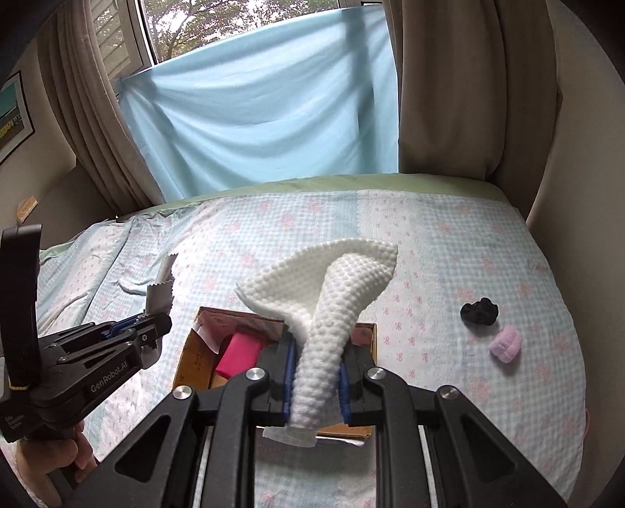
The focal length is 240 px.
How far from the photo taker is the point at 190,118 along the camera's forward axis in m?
0.83

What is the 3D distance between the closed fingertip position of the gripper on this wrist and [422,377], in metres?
0.33

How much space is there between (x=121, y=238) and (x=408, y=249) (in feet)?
3.62

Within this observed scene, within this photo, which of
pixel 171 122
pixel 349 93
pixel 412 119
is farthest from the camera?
pixel 171 122

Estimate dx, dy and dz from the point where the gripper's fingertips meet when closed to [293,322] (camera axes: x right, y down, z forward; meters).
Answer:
(-0.010, -0.012, -0.025)

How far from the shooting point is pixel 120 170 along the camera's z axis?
822 mm

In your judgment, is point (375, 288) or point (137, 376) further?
point (137, 376)

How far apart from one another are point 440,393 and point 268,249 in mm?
578

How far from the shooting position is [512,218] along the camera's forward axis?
513 mm

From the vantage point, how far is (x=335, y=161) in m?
0.97

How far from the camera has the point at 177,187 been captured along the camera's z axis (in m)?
1.16

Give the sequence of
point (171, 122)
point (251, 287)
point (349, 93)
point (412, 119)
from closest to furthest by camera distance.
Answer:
point (251, 287), point (412, 119), point (349, 93), point (171, 122)

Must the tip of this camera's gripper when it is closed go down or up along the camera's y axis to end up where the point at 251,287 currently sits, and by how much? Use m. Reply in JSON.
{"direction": "up", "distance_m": 0.027}

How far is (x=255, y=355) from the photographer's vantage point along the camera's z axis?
38.3 cm

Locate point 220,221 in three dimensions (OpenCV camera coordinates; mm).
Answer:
(-303, -152, 734)

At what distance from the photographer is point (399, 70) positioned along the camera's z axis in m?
0.50

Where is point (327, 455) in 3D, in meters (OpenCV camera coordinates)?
(0.024, 0.301, 0.300)

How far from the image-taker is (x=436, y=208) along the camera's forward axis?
1.938ft

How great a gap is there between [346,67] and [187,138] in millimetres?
777

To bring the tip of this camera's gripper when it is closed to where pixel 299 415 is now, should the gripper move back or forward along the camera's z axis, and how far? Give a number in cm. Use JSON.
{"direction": "back", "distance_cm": 5.4}

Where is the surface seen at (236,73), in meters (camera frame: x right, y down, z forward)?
(-0.297, -0.761, 0.674)

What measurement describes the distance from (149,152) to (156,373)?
1121 mm

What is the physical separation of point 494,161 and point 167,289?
0.92 metres

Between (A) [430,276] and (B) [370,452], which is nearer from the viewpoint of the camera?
(B) [370,452]

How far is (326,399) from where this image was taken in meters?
0.08

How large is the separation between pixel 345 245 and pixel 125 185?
1.32 meters

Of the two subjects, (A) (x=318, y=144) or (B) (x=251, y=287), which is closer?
(B) (x=251, y=287)
